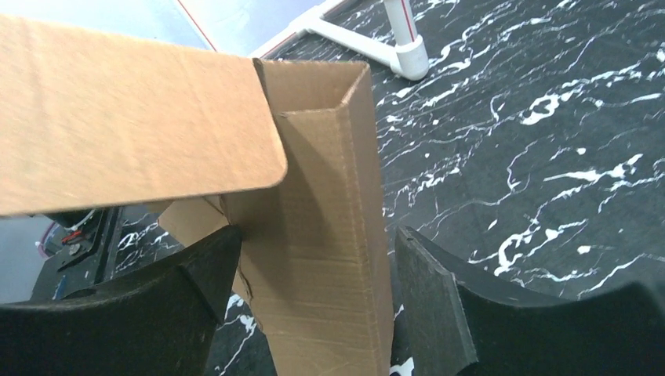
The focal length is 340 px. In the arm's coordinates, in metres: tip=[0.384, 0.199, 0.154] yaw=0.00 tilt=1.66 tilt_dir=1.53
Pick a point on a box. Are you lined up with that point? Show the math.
Box: at (144, 121)
Going straight down, the gripper lands at: (315, 231)
Gap right in the image ≈ -0.014 m
Gap up in the image ≈ -0.014 m, ignoring height (the point only appears above the landing spot because of the viewpoint)
Image right, in the arm's axes = (cos(yaw), sin(yaw)) = (cos(0.00), sin(0.00)) = (1.000, 0.000)
Image up, in the arm's axes = (-sin(yaw), cos(yaw)) = (0.000, 1.000)
Move = gap right × image right + gap up × image up = -0.014 × (1.000, 0.000) + (-0.014) × (0.000, 1.000) = (-0.014, -0.014) m
Target = tip + move = (0.384, 0.199) + (-0.014, -0.014) = (0.370, 0.185) m
Length of the move = √((-0.014)² + (-0.014)²) = 0.01980 m
Lined up (within 0.02 m)? 0.01980 < 0.02, so yes
